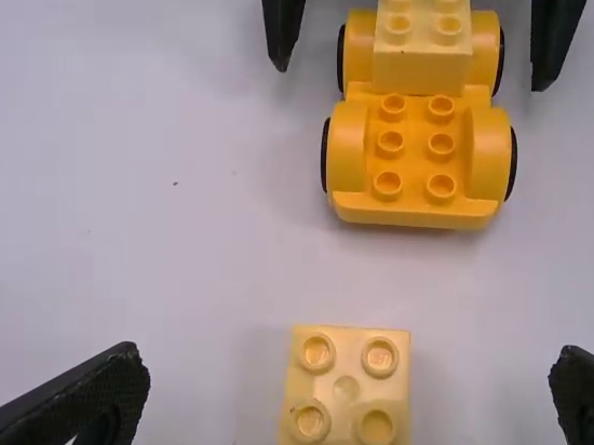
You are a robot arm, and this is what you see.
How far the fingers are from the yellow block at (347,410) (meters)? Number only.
0.015
